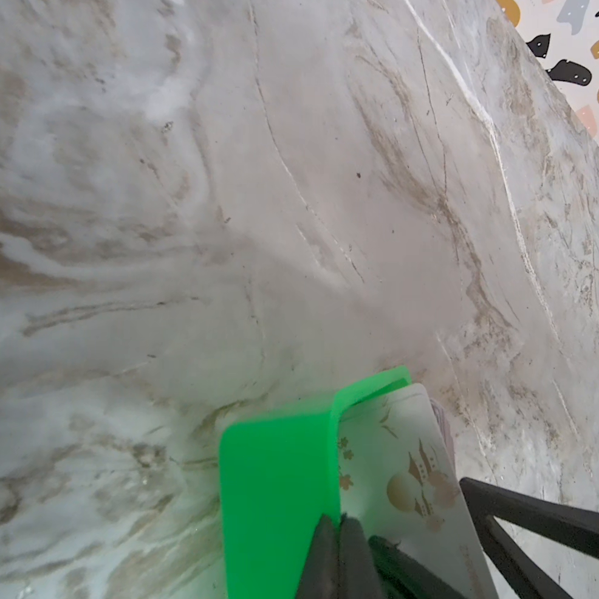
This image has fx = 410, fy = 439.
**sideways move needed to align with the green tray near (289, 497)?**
left by 1.2 centimetres

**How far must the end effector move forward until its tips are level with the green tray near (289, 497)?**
1.6 centimetres

